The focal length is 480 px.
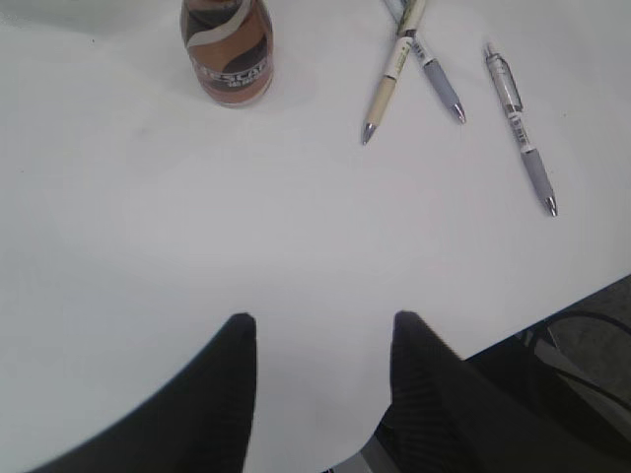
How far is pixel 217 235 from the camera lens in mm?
369

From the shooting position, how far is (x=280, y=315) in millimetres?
367

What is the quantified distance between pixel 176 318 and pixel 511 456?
0.327m

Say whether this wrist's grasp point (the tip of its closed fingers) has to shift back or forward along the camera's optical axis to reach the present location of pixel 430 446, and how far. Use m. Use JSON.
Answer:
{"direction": "back", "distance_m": 0.033}

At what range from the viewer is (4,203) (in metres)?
0.358

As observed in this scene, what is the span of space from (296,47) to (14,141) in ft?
0.736

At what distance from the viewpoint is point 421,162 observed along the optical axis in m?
0.388

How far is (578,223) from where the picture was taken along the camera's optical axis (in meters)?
0.394

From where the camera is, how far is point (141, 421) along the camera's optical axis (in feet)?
0.243

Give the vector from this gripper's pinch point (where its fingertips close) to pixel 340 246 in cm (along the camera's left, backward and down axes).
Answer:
(-1.7, -25.5, -1.1)

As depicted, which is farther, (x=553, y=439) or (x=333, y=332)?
(x=333, y=332)

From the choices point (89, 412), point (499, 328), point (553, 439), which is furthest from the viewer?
point (499, 328)

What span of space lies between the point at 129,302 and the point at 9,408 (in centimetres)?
10.9

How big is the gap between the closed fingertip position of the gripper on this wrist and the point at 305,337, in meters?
0.254

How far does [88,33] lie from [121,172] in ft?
0.367

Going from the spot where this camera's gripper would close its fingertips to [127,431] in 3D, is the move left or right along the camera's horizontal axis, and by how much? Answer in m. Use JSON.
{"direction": "left", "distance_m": 0.030}

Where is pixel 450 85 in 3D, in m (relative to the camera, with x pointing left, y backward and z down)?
(-0.106, -0.387, -0.107)

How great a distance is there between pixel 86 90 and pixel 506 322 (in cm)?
37.0

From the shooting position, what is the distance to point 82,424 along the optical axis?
0.348m

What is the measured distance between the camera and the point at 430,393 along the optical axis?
87 millimetres

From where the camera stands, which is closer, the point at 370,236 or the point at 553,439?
the point at 553,439

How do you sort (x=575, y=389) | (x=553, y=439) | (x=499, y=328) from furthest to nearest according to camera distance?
(x=575, y=389), (x=499, y=328), (x=553, y=439)

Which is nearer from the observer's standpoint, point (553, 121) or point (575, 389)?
point (553, 121)

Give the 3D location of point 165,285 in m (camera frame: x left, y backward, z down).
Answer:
(0.112, -0.362, 0.048)

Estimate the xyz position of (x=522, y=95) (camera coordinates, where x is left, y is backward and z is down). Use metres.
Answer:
(-0.169, -0.401, -0.103)

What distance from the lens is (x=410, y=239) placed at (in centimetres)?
38.1

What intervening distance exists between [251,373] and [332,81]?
0.314m
